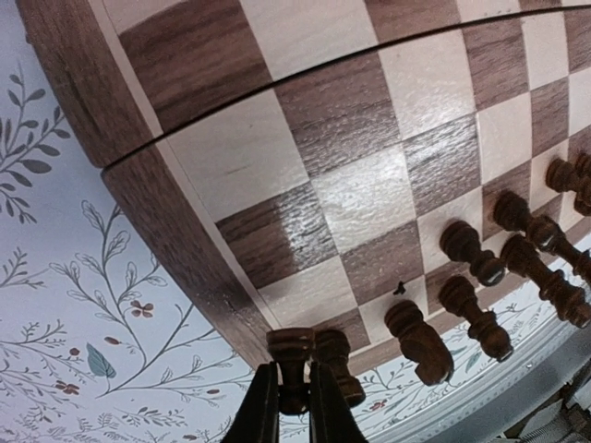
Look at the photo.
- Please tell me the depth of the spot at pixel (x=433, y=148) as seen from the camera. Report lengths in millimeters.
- ~93 mm
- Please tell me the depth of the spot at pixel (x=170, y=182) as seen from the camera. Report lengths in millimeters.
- ~82 mm
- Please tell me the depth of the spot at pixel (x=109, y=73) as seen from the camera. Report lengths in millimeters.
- ~64 mm
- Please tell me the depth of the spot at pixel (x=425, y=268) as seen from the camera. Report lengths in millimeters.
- ~118 mm
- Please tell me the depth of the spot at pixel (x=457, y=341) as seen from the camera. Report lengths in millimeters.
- ~202 mm
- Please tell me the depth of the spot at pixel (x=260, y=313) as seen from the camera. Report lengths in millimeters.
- ~112 mm
